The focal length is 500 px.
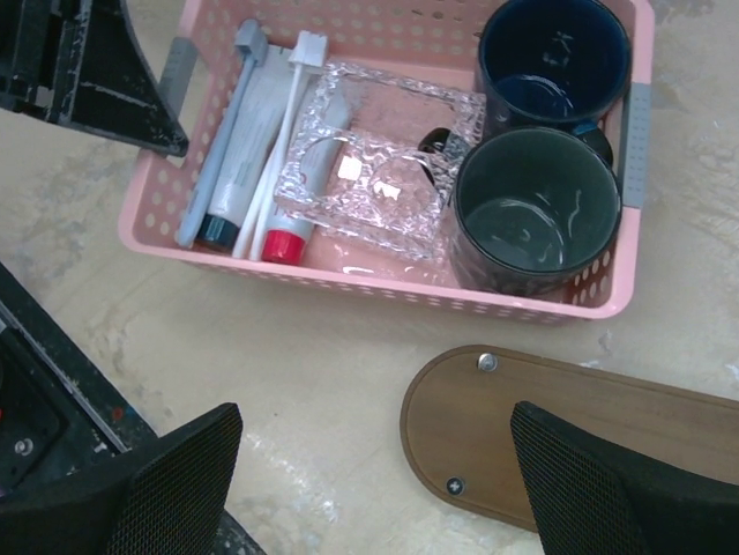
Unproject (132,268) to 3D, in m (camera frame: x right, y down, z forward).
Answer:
(-0.216, -0.008, 0.462)

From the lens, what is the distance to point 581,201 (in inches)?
11.65

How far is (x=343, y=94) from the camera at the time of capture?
0.370 meters

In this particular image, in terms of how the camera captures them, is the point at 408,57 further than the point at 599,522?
Yes

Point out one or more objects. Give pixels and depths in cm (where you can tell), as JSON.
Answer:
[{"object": "clear plastic holder", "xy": [377, 174]}, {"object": "dark brown tray", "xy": [625, 423], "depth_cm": 28.6}]

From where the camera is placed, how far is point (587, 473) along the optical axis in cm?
9.2

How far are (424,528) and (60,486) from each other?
294mm

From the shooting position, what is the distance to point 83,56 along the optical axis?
25.2 cm

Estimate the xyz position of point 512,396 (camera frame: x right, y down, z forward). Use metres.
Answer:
(0.089, 0.074, 0.308)

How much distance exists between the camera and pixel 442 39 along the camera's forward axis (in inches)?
14.80

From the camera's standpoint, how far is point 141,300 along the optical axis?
44.8cm

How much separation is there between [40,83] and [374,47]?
238mm

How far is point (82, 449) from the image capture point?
0.420 metres

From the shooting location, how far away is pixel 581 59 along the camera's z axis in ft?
1.041

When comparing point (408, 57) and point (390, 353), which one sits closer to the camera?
point (390, 353)

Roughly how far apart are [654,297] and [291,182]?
0.256 metres

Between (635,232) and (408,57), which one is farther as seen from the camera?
(408,57)

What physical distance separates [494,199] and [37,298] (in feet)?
1.431
